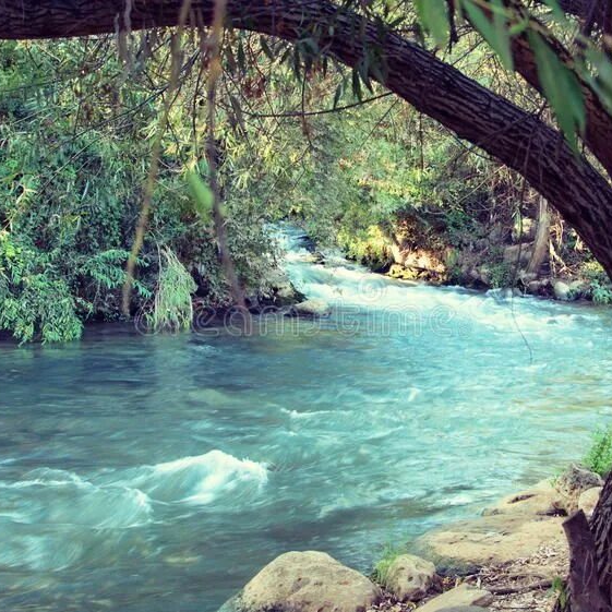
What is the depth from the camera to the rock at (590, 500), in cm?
586.7
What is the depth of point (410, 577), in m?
5.227
